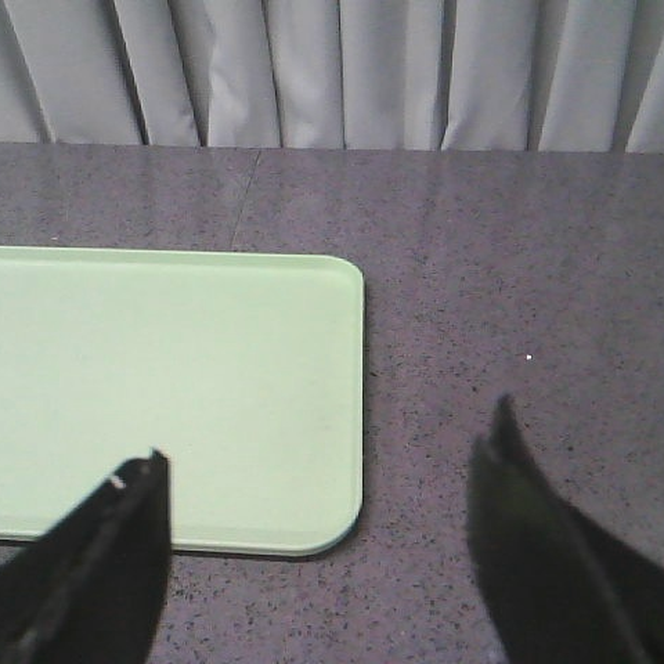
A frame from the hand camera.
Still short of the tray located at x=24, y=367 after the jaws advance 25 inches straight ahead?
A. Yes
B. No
B
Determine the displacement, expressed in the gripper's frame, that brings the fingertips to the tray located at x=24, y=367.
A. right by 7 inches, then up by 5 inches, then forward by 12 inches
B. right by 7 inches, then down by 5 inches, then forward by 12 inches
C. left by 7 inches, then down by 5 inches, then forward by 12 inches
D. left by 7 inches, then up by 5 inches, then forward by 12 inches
C
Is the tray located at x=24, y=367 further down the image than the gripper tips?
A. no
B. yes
A
